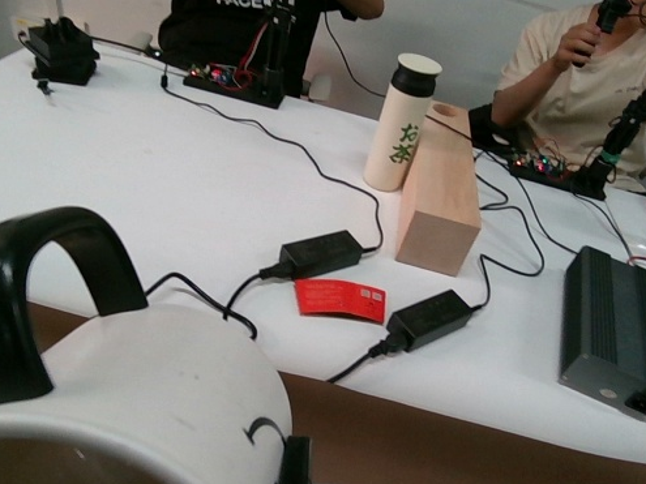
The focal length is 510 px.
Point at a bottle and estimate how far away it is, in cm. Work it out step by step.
Location: (411, 86)
Endpoints: (377, 189), (422, 56)
Size in the image = √((422 − 377)² + (189 − 56)²) = 140 px
Physical size ≈ 21.9 cm
Depth = focal length × physical size / size in the image = 510 × 21.9 / 140 = 79.8 cm
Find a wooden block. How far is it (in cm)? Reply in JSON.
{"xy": [437, 208], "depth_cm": 68.9}
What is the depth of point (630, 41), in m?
1.290
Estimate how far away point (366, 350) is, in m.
0.599
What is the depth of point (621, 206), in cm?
102.3
